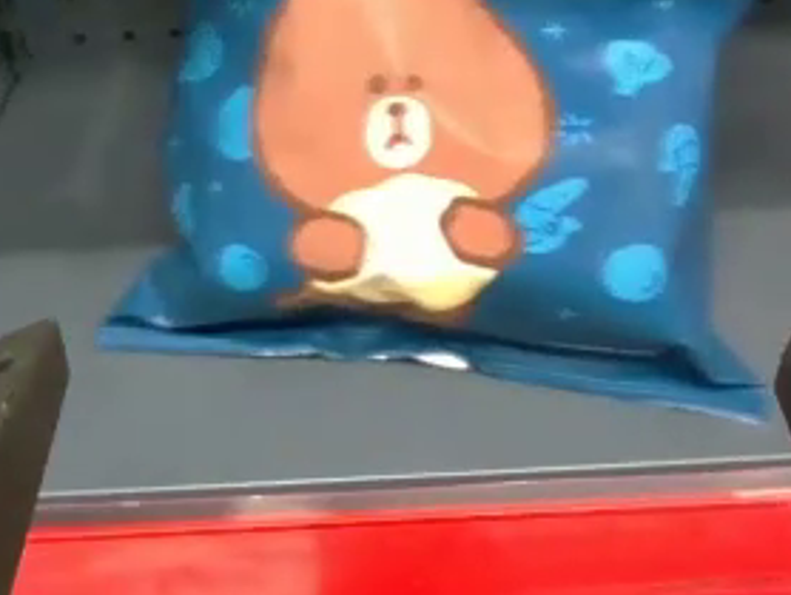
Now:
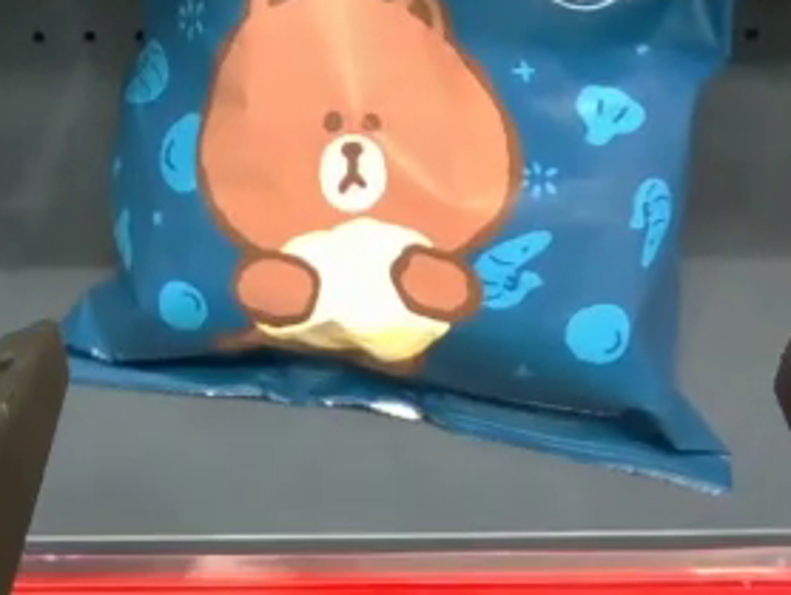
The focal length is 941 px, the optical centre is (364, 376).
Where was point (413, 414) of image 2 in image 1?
[462, 364]
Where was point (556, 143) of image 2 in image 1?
[588, 96]
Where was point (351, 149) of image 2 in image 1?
[396, 109]
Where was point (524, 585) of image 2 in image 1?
[576, 514]
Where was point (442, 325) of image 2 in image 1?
[488, 272]
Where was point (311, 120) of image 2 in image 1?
[356, 85]
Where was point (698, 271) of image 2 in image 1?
[728, 223]
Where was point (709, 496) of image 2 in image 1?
[747, 426]
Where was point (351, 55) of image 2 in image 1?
[392, 21]
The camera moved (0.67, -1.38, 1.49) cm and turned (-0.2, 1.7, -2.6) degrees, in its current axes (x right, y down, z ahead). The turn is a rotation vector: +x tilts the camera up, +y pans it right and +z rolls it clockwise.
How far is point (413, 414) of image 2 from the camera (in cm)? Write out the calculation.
Same point in image 1: (462, 364)
Lens distortion: small
With the camera's turn undone = (462, 364) rotated by (0.2, -1.7, 2.6) degrees = (434, 365)
Disparity in y = 365 - 414 = -49 px
Pixels from centre = 365 - 376 = -11 px
Depth = (focal length * move down - pixels from centre * move ahead) / disparity = (941 * (-1.38) - (-11) * 1.49) / (-49) = (-1298.58 - (-16.39)) / (-49) = -1282.19 / (-49) = 26.2 cm
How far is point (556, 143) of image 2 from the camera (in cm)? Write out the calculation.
Same point in image 1: (588, 96)
Lens distortion: small
With the camera's turn undone = (588, 96) rotated by (0.2, -1.7, 2.6) degrees = (571, 104)
Disparity in y = 104 - 143 = -39 px
Pixels from centre = 104 - 376 = -272 px
Depth = (focal length * move down - pixels from centre * move ahead) / disparity = (941 * (-1.38) - (-272) * 1.49) / (-39) = (-1298.58 - (-405.28)) / (-39) = -893.3 / (-39) = 22.9 cm
